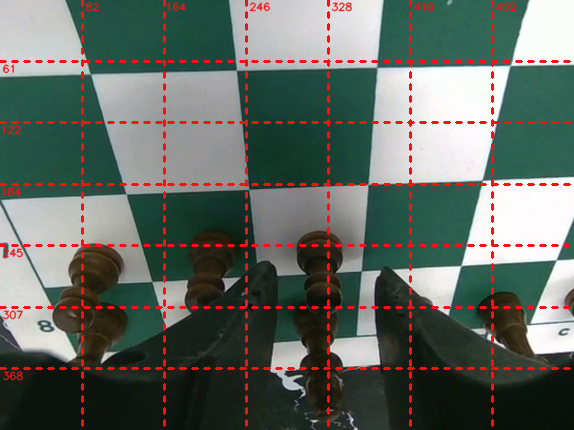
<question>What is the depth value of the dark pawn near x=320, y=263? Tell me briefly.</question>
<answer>About 14.8 centimeters.</answer>
